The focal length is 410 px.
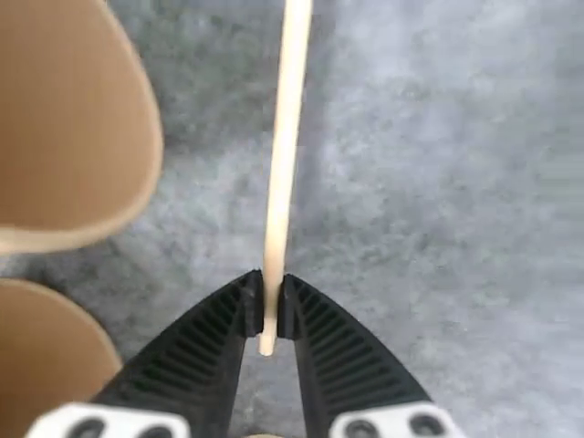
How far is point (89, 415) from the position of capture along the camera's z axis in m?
0.072

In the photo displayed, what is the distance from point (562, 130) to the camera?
12.1cm

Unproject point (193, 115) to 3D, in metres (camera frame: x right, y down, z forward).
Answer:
(-0.026, -0.027, 0.114)

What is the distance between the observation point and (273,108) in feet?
0.375

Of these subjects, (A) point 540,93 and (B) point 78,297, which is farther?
(B) point 78,297

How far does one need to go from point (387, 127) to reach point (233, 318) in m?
0.068

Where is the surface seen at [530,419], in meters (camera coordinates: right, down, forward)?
(0.101, 0.085, 0.172)

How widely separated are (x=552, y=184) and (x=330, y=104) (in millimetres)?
74

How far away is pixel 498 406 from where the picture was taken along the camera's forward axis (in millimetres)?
167

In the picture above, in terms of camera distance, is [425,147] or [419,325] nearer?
[425,147]

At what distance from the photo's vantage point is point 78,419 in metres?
0.071

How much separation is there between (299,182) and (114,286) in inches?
2.75

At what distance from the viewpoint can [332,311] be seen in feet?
0.358

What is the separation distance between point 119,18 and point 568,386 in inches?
7.97

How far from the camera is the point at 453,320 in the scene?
148mm

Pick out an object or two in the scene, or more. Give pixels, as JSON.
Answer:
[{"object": "chopstick", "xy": [284, 138]}]

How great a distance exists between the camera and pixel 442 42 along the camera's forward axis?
0.111 metres

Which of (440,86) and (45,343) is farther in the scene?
(45,343)
